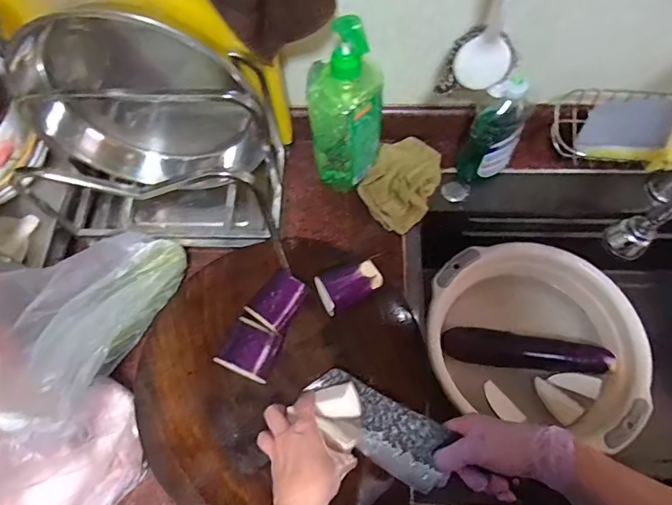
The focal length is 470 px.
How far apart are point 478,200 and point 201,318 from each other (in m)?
0.520

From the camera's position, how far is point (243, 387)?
556 mm

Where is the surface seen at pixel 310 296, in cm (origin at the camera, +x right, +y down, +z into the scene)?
(-3.3, 5.5, 58.6)

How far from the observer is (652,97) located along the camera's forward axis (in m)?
0.564

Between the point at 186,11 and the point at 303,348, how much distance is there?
1.334 feet

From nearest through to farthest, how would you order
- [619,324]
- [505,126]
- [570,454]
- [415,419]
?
[570,454] → [415,419] → [505,126] → [619,324]

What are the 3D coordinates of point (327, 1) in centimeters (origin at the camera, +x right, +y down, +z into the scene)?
(-0.9, -25.5, 47.2)

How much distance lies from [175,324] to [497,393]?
1.566 feet

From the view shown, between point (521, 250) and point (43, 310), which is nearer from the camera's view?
point (43, 310)

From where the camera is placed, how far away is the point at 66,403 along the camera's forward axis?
1.458ft

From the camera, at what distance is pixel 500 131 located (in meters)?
0.612

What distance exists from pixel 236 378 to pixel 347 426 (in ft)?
0.471

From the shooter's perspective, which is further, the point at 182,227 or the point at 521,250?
the point at 521,250

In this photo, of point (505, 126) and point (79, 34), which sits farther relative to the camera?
point (79, 34)

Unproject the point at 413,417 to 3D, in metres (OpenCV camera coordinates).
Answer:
(0.083, 0.178, 0.509)

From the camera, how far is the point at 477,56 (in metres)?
0.504

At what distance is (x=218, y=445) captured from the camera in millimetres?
532

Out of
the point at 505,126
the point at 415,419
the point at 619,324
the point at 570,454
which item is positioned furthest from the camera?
the point at 619,324

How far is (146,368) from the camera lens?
1.863ft

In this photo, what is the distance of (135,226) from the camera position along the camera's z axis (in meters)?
0.676

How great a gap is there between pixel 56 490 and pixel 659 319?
3.110 feet

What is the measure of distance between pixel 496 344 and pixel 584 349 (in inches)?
4.80

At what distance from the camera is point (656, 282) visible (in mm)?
826
